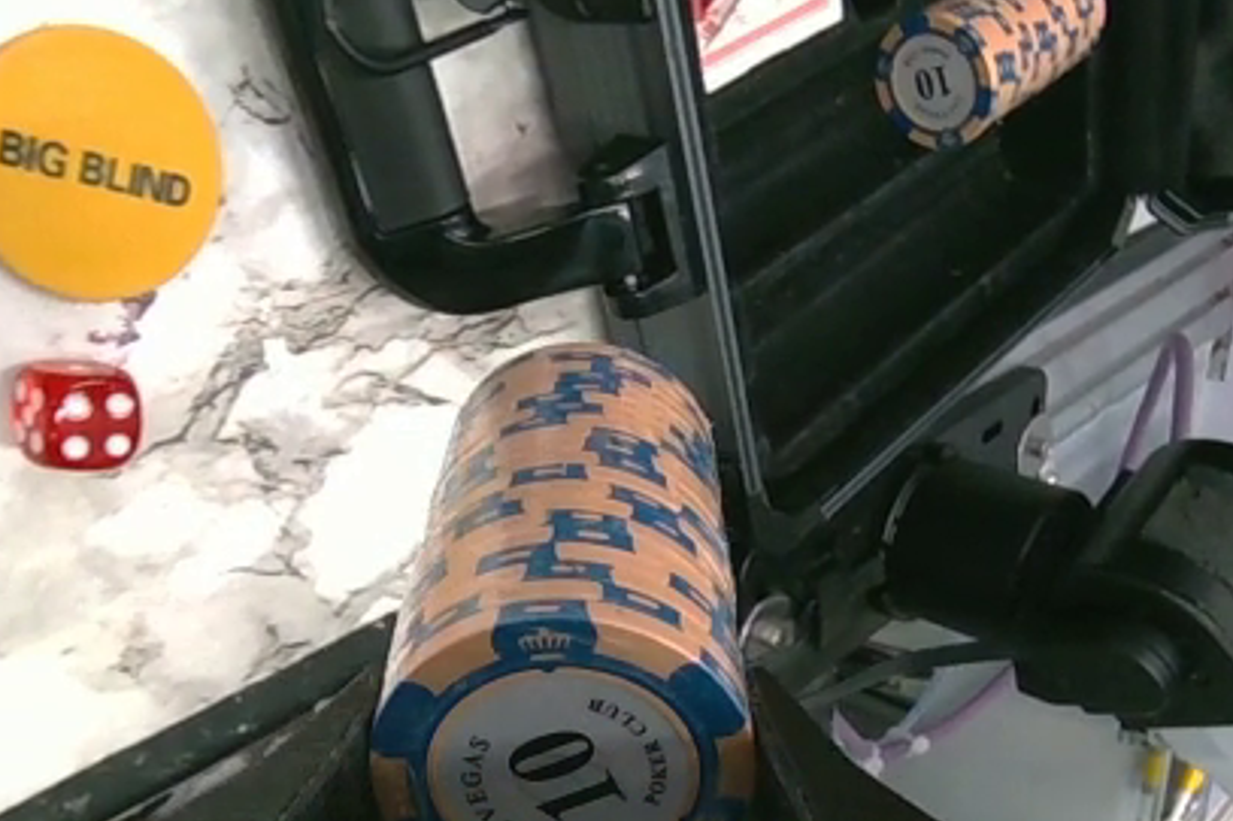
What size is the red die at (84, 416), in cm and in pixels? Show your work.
Actual span ≈ 2.2 cm
Edge pixels: (13, 416), (140, 416)
Span in the image = 140 - 13 = 127 px
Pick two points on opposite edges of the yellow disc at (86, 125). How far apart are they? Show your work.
Actual span ≈ 4.7 cm
Edge pixels: (86, 28), (86, 298)
Span in the image = 298 - 28 = 270 px
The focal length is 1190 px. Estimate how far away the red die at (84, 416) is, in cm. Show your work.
Depth = focal length × actual span / span in the image = 1190 × 2.2 / 127 = 20.6 cm
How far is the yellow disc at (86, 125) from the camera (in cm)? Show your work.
Depth = focal length × actual span / span in the image = 1190 × 4.7 / 270 = 20.7 cm
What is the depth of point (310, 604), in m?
0.280
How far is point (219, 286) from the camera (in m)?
0.240
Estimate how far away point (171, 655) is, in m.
0.257
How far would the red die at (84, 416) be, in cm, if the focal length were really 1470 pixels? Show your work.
Depth = focal length × actual span / span in the image = 1470 × 2.2 / 127 = 25.5 cm
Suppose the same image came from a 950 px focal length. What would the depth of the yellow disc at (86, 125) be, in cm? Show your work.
Depth = focal length × actual span / span in the image = 950 × 4.7 / 270 = 16.5 cm
